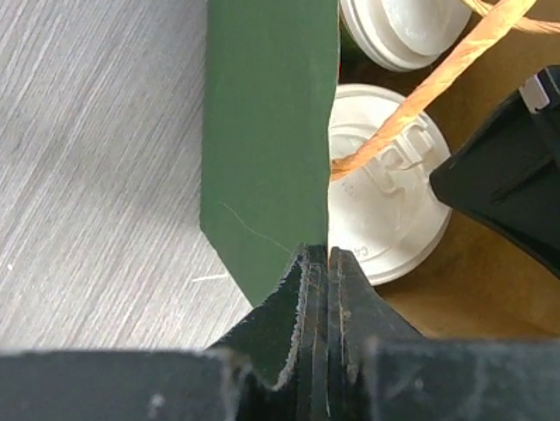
Along the camera's viewing axis, the spot at (54, 180) is 365 mm out.
The range from the camera to the spot at (421, 190) is 239 mm.
The spot at (42, 307) lies at a distance from the spot at (438, 216) of about 268 mm.
The distance between the lens and the spot at (42, 307) is 377 mm.
The camera is separated from the spot at (213, 390) by 34 mm.
In this image, the depth of the spot at (148, 151) is roughly 374 mm.
Straight-line distance, the spot at (421, 190) to the spot at (54, 180): 241 mm.
